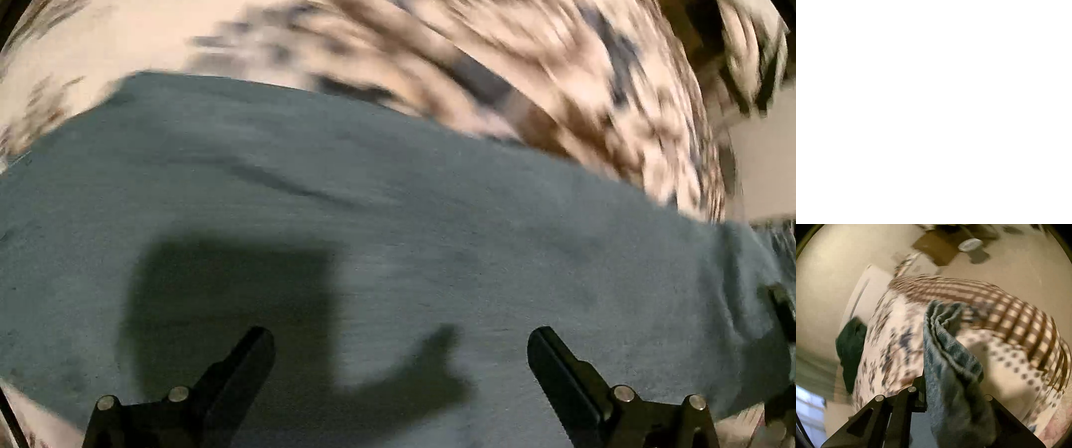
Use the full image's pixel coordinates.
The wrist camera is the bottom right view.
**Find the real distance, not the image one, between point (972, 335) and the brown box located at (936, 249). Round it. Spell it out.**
one hundred fifty-nine centimetres

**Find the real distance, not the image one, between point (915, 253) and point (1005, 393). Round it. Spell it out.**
one hundred seventy-three centimetres

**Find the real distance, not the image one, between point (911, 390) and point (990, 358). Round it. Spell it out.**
thirteen centimetres

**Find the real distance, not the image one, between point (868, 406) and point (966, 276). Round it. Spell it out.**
one hundred fourteen centimetres

